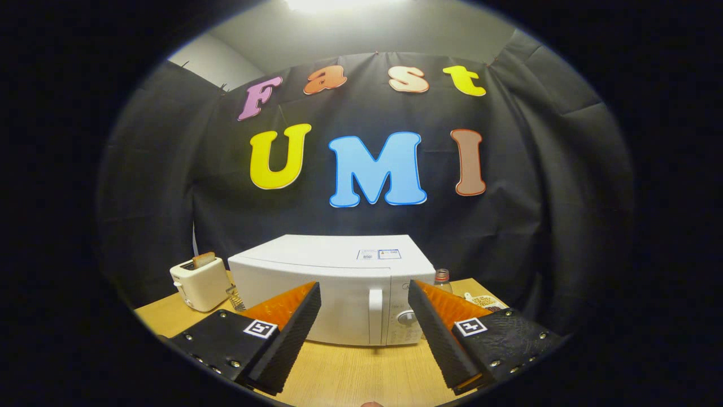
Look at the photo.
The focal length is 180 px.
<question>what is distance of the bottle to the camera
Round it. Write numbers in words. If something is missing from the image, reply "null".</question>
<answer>eleven inches</answer>
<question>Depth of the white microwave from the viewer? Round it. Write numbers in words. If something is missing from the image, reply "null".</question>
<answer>ten inches</answer>
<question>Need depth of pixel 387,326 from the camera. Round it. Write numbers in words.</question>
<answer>ten inches</answer>
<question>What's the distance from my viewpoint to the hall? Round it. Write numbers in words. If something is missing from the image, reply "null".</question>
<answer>null</answer>
